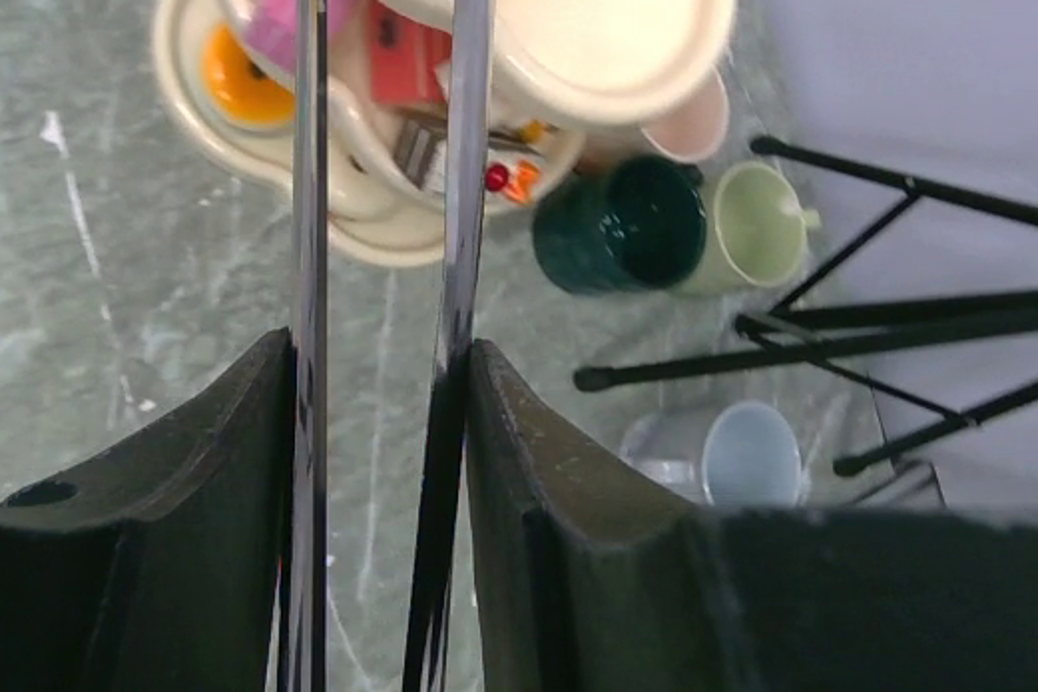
If this photo were flipped left to right, which half would the light green mug seen at x=758, y=220 appear in, left or right?
Left
Before grasping, the arm should get the light green mug seen at x=758, y=220 into the image centre. Should the camera yaw right or left?
Right
